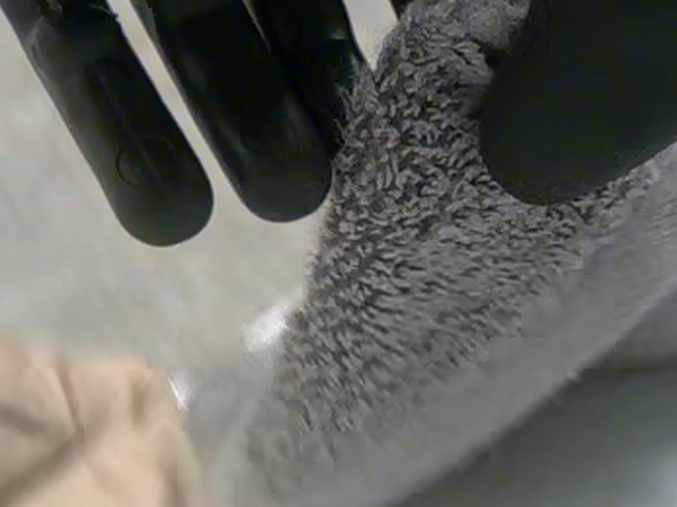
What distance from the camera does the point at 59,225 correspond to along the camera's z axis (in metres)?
0.57

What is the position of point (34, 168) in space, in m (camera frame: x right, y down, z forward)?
(-0.219, -0.062, 0.558)

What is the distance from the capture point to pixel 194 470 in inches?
13.45

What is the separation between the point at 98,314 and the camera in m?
0.58

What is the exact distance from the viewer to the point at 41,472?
1.186ft

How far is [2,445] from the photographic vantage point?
34.9 centimetres

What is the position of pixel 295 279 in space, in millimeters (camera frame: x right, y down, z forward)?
(-33, 20, 611)

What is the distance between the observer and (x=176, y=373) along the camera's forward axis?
23.48 inches

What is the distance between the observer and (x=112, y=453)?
364mm

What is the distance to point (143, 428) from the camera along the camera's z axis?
0.38 meters

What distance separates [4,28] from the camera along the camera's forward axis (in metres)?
0.54
